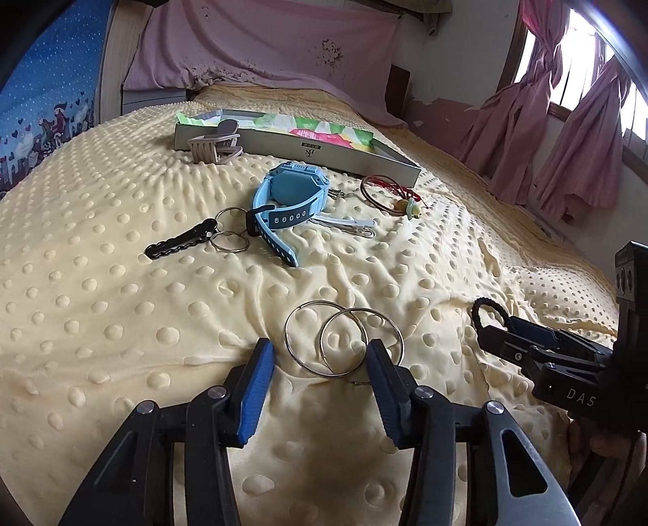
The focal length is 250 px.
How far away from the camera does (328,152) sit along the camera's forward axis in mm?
283

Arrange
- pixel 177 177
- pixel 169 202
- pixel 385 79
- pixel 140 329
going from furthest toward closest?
pixel 385 79 > pixel 177 177 > pixel 169 202 > pixel 140 329

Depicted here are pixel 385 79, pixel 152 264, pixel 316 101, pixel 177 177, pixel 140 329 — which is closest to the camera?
pixel 140 329

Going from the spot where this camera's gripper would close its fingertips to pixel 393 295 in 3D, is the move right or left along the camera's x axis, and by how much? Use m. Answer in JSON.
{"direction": "right", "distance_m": 0.045}

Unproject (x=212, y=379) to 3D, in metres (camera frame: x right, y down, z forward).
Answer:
(-0.044, 0.040, 0.091)

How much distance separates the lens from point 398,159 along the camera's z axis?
38.7 centimetres

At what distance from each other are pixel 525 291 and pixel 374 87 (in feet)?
5.823

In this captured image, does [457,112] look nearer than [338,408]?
No

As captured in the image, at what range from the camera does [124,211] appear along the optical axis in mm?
141

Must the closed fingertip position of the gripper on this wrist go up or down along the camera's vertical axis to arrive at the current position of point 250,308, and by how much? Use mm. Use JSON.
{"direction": "up", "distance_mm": 22}

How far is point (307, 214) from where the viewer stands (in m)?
0.194

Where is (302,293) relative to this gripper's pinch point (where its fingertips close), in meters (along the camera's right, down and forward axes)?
(-0.009, -0.029, 0.008)

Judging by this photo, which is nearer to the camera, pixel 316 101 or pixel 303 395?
pixel 303 395

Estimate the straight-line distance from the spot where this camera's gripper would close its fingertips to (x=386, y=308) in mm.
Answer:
45

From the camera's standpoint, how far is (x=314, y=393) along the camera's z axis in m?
0.100

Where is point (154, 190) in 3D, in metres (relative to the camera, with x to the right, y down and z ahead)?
(-0.140, -0.078, 0.167)

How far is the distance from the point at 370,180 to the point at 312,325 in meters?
0.243

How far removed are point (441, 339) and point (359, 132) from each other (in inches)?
19.81

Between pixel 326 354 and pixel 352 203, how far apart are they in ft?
0.538

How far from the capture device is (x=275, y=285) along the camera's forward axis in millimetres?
138

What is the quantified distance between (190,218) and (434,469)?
7.87 inches

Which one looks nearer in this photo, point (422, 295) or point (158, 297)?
point (158, 297)

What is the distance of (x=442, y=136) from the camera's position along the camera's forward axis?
3.993ft

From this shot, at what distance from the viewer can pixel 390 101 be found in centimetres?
145.7

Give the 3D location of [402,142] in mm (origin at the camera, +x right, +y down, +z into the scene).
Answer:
(436, -737, 1117)

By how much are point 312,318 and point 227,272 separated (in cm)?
5.6

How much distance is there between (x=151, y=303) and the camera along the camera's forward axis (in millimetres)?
108
